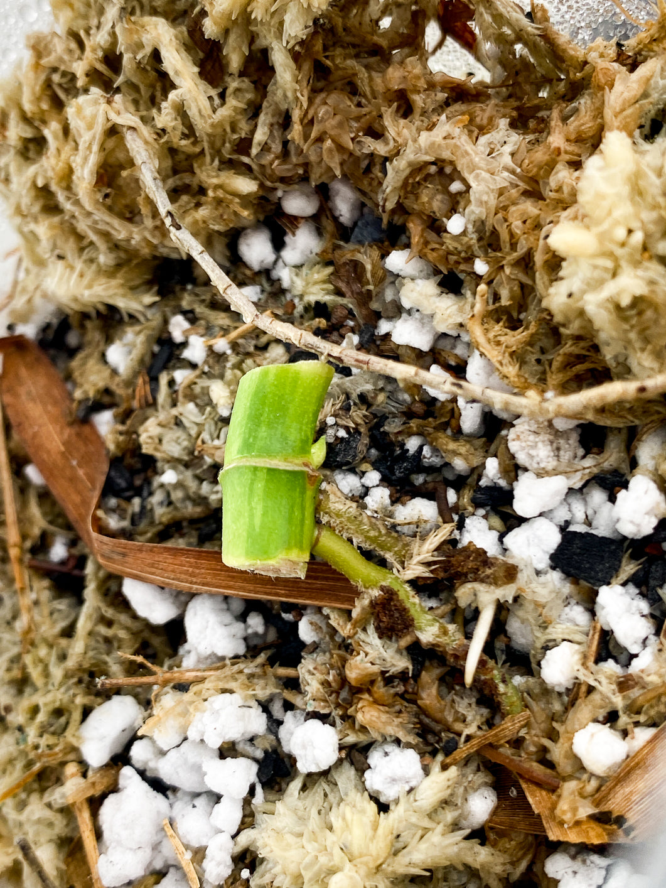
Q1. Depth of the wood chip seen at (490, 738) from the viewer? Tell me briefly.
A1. The z-distance from the camera to the wood chip seen at (490, 738) is 10.2 cm.

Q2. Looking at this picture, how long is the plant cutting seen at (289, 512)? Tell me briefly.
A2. Along its longest axis, the plant cutting seen at (289, 512) measures 4.3 cm.

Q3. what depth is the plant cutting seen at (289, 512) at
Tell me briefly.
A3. The distance between the lens and the plant cutting seen at (289, 512) is 9.8 cm.

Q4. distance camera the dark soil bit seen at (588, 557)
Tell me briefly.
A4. The camera is separated from the dark soil bit seen at (588, 557) by 10.2 cm.

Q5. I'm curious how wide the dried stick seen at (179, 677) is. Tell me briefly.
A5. The breadth of the dried stick seen at (179, 677) is about 0.2 cm.

